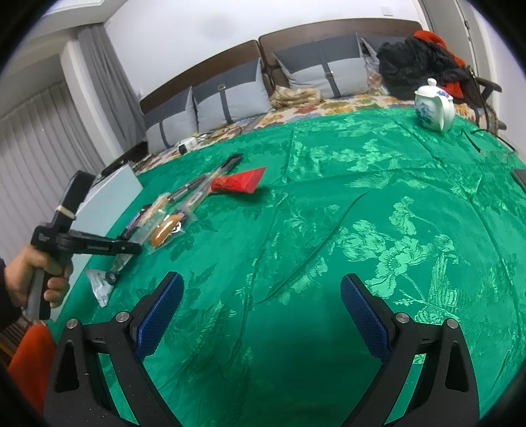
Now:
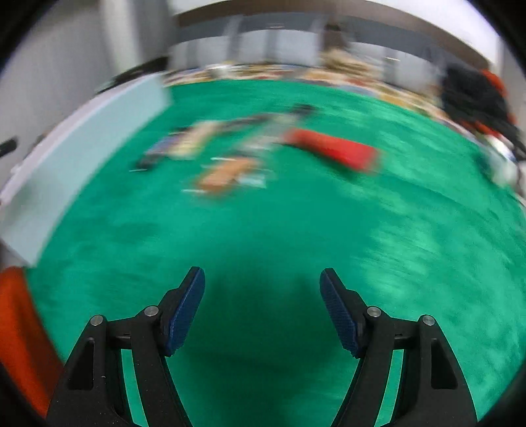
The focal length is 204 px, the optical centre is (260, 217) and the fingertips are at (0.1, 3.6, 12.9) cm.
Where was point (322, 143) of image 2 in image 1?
[228, 182]
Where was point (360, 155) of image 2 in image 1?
[252, 179]
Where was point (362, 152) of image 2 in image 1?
[254, 176]
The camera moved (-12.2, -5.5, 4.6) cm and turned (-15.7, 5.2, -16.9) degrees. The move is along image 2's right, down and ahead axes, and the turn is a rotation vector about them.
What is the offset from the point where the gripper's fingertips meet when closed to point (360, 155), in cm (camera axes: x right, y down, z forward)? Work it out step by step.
Same point in image 1: (252, 179)
Lens distortion: too large to triangulate
Depth by eye ≈ 18.9 cm
Right of the camera ≈ 10.6 cm
Down from the camera ≈ -6.6 cm
Offset = (right, down, depth) - fingertips = (10.6, -6.6, 18.9) - (0.1, 3.6, 12.9) = (10.5, -10.2, 6.0) cm
Between the fingers? no
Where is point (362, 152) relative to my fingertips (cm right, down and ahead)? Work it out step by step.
Same point in image 1: (254, 176)
Lens distortion: too large to triangulate
Depth by eye ≈ 19.2 cm
Right of the camera ≈ 11.1 cm
Down from the camera ≈ -7.0 cm
Offset = (right, down, depth) - fingertips = (11.1, -7.0, 19.2) - (0.1, 3.6, 12.9) = (11.0, -10.6, 6.3) cm
Between the fingers? no
